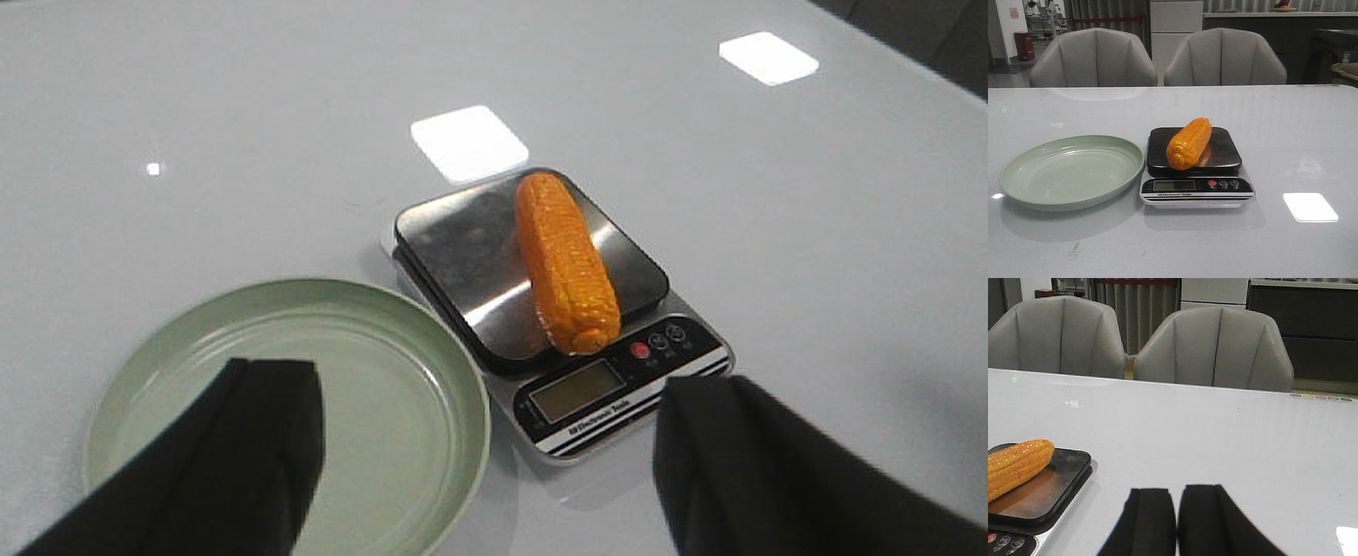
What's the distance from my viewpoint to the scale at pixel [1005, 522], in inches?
13.9
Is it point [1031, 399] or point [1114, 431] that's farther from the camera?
point [1031, 399]
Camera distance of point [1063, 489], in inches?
15.5
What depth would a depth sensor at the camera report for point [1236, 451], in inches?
22.6
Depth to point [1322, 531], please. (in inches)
16.0
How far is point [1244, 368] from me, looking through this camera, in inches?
43.7
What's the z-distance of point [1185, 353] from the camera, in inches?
45.4
